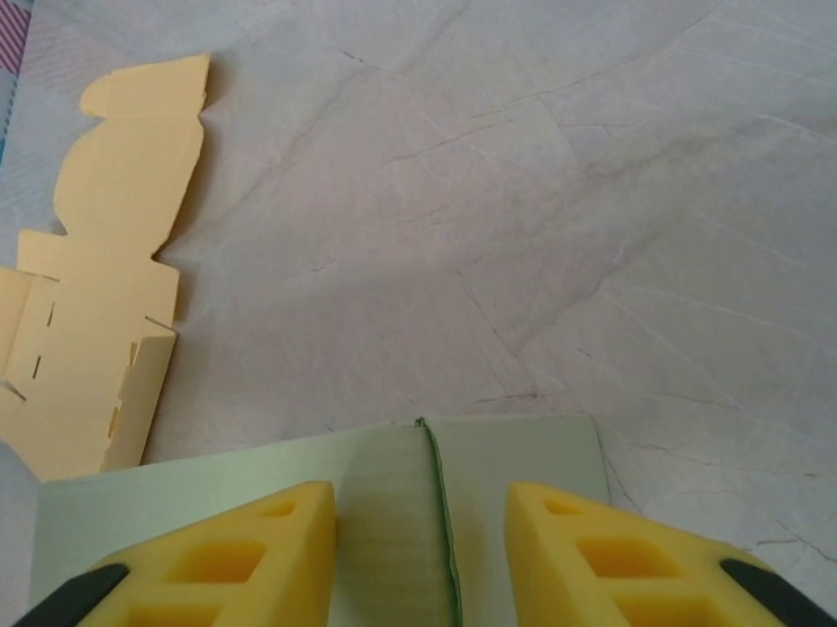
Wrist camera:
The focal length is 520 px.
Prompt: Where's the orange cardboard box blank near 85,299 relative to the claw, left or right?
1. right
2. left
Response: 2

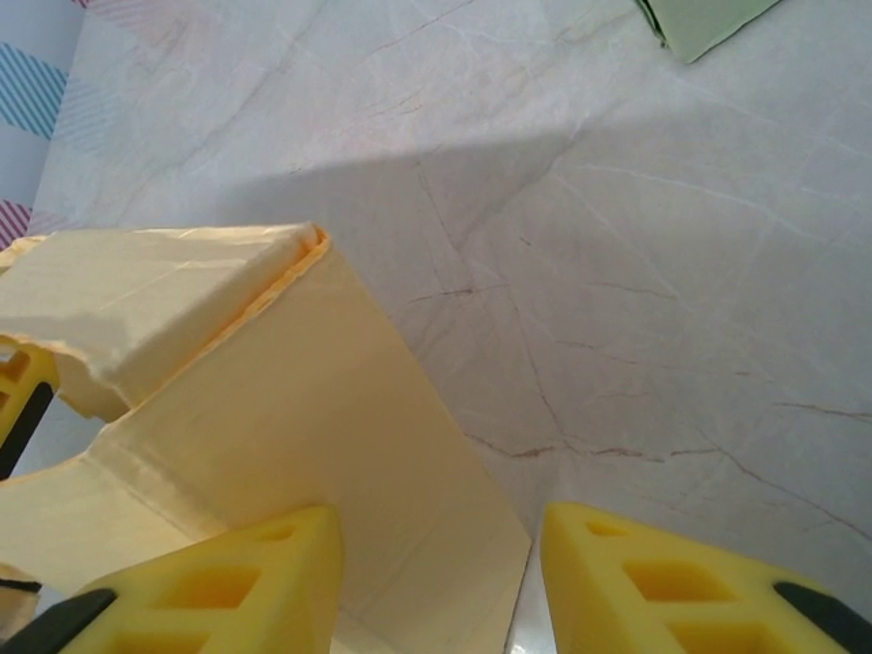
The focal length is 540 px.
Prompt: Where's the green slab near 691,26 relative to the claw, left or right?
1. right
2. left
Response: 1

